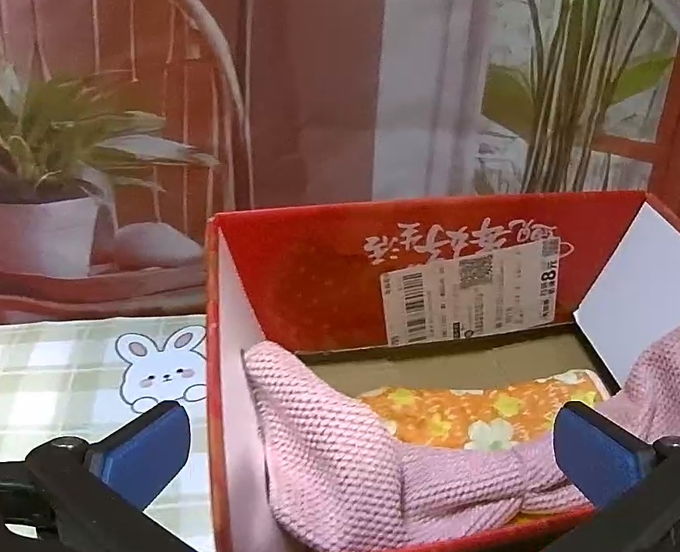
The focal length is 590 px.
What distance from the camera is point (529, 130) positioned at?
1.649 feet

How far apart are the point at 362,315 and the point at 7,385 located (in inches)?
11.16

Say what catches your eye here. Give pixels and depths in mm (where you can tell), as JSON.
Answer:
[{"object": "red cardboard box", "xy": [318, 281], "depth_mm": 379}, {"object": "barcode label", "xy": [475, 305], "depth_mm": 408}, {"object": "orange floral cloth", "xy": [459, 414], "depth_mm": 370}, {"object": "pink knitted cloth", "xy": [444, 492]}]

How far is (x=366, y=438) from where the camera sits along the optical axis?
25.5cm

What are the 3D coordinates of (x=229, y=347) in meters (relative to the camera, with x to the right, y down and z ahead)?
(-0.055, 0.035, 0.282)

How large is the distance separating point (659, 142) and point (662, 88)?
0.194 feet

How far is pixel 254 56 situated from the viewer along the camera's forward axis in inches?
17.90

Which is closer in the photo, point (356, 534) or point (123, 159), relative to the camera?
point (356, 534)

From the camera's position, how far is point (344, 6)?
0.433 meters

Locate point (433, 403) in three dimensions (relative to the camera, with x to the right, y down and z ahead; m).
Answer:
(0.062, 0.086, 0.377)

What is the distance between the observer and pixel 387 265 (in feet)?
1.244

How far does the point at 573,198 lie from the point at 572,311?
0.337 ft

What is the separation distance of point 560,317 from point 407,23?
270mm

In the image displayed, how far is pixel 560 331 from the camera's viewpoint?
1.468 feet

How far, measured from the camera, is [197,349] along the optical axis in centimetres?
44.3

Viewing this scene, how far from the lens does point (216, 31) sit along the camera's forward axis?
0.439m

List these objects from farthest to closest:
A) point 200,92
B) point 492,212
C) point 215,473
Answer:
point 200,92, point 492,212, point 215,473
